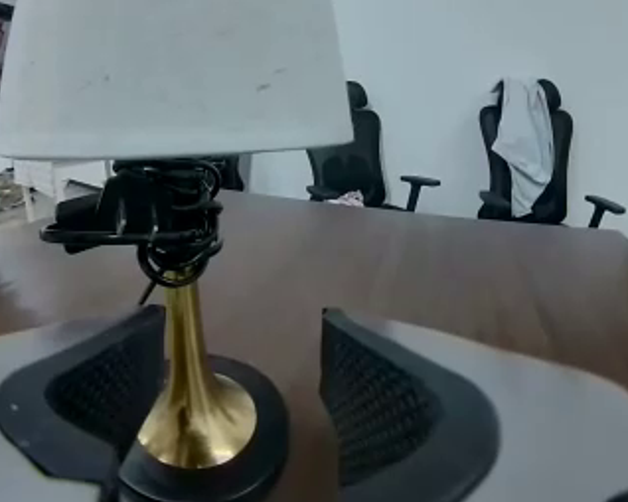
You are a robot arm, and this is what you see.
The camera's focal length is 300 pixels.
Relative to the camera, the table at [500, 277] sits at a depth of 42 cm.
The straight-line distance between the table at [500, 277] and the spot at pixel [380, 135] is 149 cm.
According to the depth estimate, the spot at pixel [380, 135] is 172 cm from the camera.
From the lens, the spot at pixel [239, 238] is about 54 cm away.
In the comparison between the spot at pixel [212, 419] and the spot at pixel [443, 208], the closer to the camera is the spot at pixel [212, 419].
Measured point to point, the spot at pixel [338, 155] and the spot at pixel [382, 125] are 35 cm apart.
